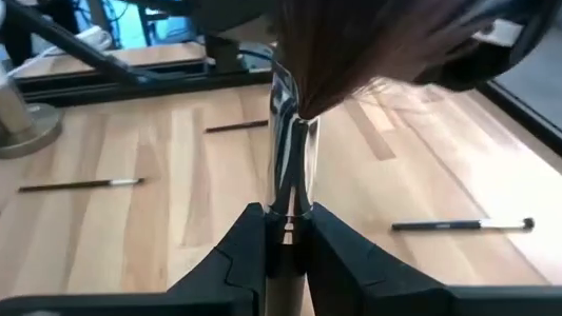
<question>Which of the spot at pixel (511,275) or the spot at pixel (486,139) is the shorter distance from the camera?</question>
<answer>The spot at pixel (511,275).</answer>
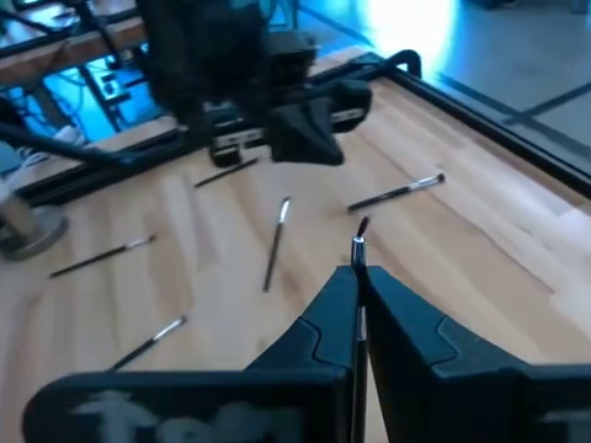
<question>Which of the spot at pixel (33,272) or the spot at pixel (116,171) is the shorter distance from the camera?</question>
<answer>The spot at pixel (33,272).</answer>
